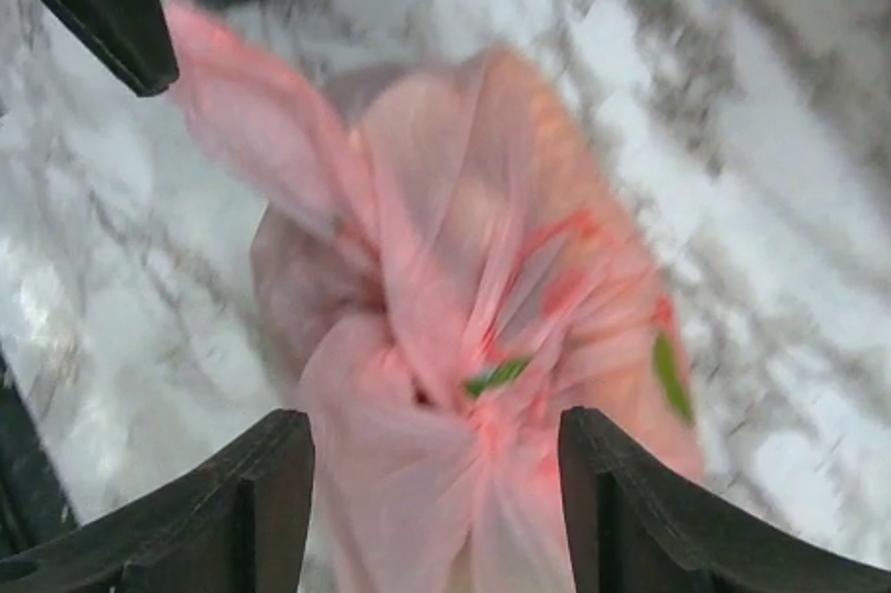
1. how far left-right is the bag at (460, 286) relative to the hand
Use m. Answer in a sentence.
To line the gripper up with the bag, it needs to move 0.004 m right.
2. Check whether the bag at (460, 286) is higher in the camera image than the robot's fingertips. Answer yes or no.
Yes.
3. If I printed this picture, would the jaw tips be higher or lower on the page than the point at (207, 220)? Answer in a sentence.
The jaw tips are lower in the picture.
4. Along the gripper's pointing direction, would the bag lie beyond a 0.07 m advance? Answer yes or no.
Yes.
